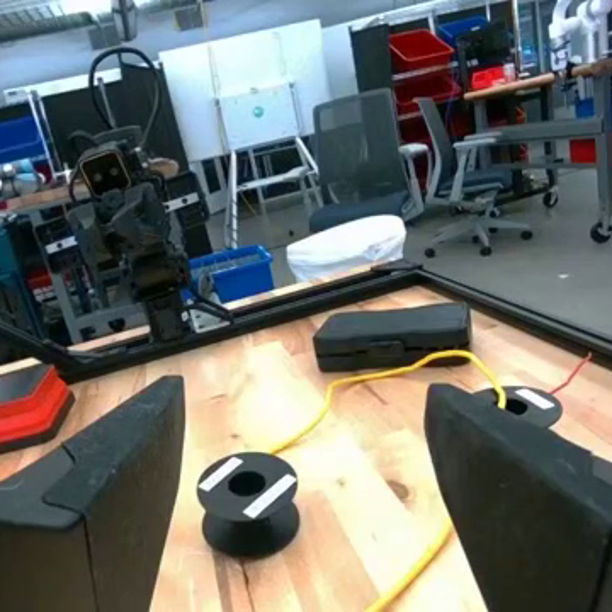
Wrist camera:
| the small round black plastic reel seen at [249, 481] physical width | 5.7 centimetres |
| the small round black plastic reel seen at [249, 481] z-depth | 37.9 centimetres |
